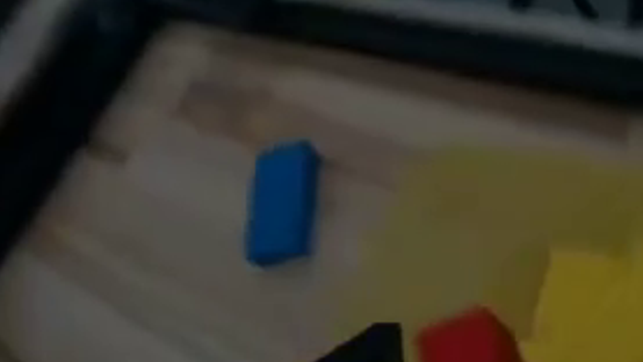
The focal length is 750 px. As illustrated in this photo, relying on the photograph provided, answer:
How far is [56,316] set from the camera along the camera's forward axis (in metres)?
0.464

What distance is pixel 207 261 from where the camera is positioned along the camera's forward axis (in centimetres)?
41.5

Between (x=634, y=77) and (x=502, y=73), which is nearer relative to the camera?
(x=634, y=77)

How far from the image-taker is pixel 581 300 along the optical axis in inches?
9.84

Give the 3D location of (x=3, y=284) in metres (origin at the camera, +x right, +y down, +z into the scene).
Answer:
(-0.189, 0.064, 0.509)

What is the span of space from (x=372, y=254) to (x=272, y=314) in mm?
58

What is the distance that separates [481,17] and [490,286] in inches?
5.34

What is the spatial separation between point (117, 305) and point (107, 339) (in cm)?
2.0

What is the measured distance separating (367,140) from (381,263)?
7.3cm

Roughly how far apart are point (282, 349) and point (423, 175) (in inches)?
4.11

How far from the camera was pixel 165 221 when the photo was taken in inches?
17.74

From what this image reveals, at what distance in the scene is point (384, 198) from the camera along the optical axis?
36.7 centimetres

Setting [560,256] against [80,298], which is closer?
[560,256]

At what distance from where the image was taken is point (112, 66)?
1.784 feet

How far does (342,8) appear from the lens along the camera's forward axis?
428mm

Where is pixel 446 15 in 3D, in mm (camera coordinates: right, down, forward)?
(63, -83, 377)

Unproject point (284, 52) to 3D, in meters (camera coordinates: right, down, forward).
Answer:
(-0.019, -0.075, 0.464)

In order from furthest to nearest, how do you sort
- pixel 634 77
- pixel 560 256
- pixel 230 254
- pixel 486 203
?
pixel 230 254
pixel 486 203
pixel 634 77
pixel 560 256

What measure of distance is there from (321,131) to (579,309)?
0.653 ft

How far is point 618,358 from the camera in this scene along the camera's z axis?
0.234 meters

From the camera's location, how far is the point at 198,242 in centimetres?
42.7

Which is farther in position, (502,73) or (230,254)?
(230,254)

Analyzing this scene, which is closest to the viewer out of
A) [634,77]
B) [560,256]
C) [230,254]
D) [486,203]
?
[560,256]
